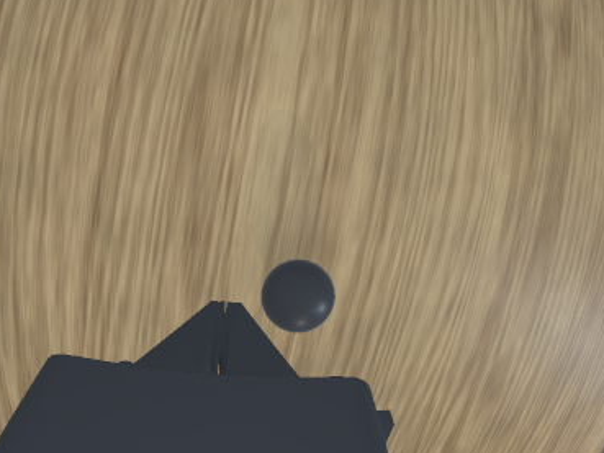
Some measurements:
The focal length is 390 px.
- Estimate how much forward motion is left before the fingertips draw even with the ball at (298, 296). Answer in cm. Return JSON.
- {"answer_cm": 5.7}
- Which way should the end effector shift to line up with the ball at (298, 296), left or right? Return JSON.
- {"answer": "right"}
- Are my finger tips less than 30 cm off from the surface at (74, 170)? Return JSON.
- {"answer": true}
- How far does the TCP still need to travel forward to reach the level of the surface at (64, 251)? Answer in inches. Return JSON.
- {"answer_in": 3.1}
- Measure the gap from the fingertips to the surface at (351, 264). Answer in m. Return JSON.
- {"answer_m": 0.131}
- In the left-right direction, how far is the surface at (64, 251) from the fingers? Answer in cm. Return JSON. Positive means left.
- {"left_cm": 10.9}
